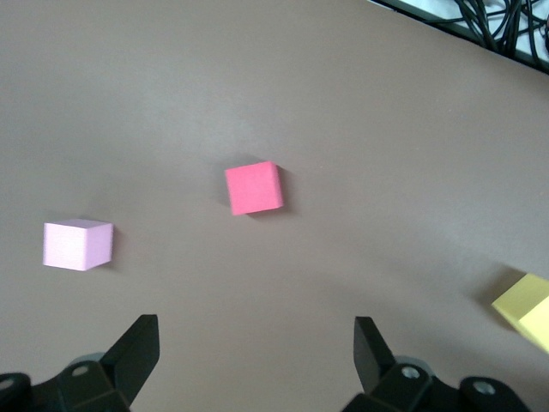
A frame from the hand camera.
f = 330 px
> Lateral shift needed to align the end effector with the yellow cube at (523,305) (centimeters)? Tell me briefly.
Roughly 31.2 cm right.
> In the direction the gripper is pointing, how far off is the yellow cube at (523,305) (centimeters)? Tell me briefly.
23.4 cm in the pointing direction.
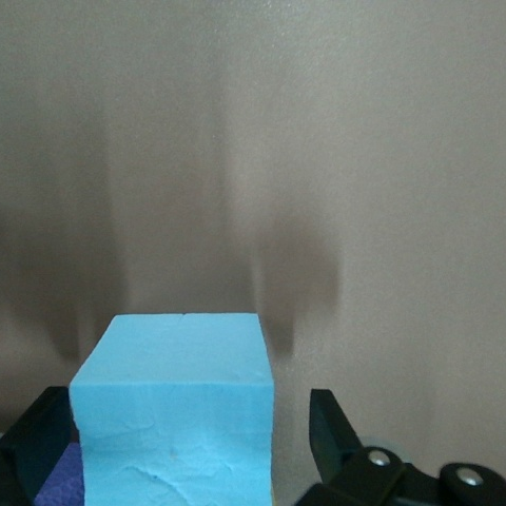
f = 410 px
> Lateral shift needed to align the end effector with the blue block at (171,394) (centimeters)? Tell me briefly.
Roughly 0.2 cm left.
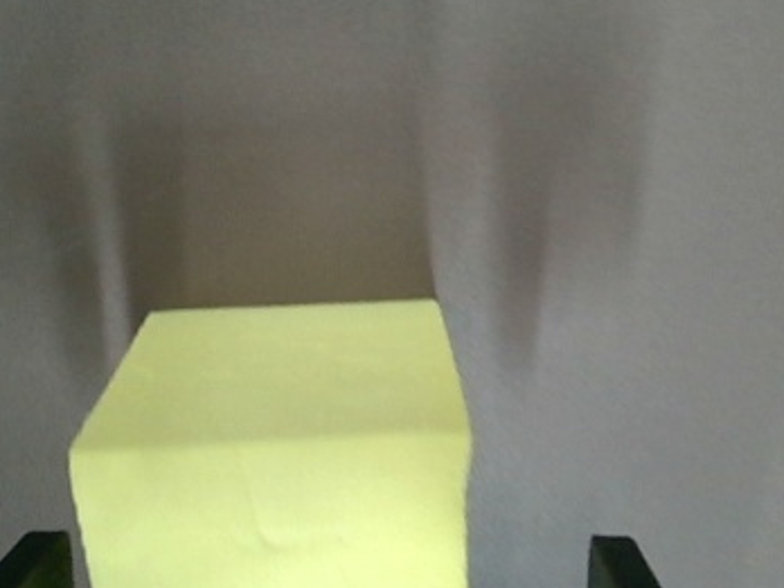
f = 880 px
> Lateral shift needed to align the end effector with the yellow block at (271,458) (centimeters)? Tell me briefly.
Roughly 0.6 cm left.
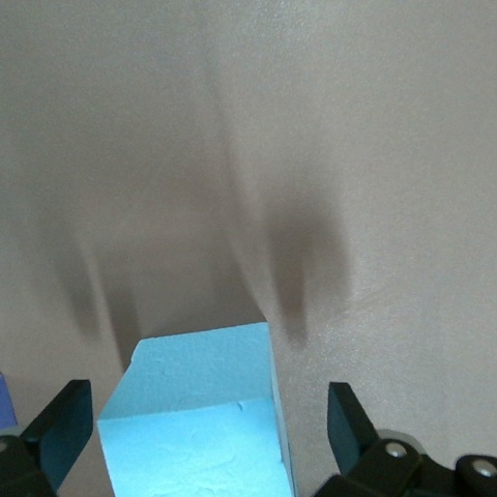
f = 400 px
> Lateral shift needed to align the end effector with the blue block at (192,427) (centimeters)? Tell me briefly.
Roughly 0.3 cm left.
